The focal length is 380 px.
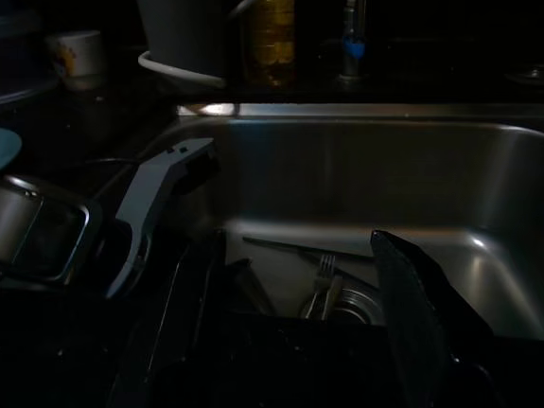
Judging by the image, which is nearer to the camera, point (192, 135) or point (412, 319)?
point (412, 319)

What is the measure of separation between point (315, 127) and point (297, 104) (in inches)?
1.65

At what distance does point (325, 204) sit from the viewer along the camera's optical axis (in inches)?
22.73

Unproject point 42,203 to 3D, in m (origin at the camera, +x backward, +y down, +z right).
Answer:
(-0.191, 0.000, -0.116)

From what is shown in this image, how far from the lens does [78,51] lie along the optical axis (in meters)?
0.567

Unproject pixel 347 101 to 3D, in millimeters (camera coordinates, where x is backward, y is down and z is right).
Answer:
(-520, -140, 103)

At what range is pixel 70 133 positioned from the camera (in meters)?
0.442

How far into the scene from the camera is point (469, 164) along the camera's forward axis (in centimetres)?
50.3

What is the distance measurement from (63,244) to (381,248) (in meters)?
0.167

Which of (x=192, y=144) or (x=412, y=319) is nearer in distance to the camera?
(x=412, y=319)

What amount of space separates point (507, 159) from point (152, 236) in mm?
444

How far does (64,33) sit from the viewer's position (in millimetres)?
592

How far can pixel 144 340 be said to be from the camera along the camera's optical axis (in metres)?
0.070

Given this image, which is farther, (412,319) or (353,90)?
(353,90)

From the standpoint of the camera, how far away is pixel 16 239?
18.4 centimetres

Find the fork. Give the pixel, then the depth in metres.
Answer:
[324, 274], 0.544 metres

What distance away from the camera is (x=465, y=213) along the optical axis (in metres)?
0.538

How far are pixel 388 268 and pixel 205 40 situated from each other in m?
0.484
